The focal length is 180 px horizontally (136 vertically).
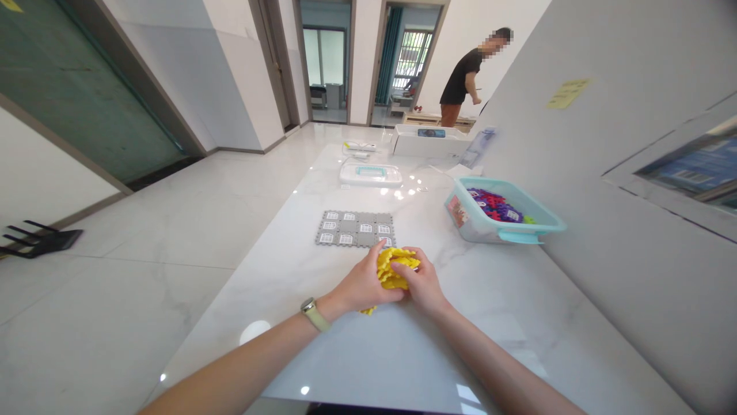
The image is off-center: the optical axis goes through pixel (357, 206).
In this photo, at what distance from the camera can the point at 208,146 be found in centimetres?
231.5

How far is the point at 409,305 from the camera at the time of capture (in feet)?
1.06

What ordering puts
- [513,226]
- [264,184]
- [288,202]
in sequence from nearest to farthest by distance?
1. [513,226]
2. [288,202]
3. [264,184]

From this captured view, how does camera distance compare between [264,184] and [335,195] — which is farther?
[264,184]

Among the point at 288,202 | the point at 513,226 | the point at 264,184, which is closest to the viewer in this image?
the point at 513,226

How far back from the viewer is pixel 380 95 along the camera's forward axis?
5.26 metres

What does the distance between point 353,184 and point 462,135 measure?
77.4 cm

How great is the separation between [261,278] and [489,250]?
0.53 meters

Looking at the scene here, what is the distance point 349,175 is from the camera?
0.69 meters

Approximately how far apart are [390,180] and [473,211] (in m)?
0.33

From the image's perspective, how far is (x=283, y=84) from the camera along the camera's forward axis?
2.75 meters

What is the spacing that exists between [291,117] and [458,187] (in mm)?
3779

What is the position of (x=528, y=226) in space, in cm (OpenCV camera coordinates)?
(35.8, 5.5, 37.4)

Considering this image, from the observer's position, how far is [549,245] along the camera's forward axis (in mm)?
445

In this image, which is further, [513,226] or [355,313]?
[513,226]

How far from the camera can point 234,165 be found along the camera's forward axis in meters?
2.00

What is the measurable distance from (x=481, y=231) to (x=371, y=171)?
1.544 ft

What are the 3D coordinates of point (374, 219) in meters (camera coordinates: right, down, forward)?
(0.043, 0.048, 0.498)

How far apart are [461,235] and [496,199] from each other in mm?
173

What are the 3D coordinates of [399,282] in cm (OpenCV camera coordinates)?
(7.0, 17.4, 30.9)

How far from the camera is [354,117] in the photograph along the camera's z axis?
12.265 feet

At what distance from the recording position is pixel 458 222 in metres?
0.49
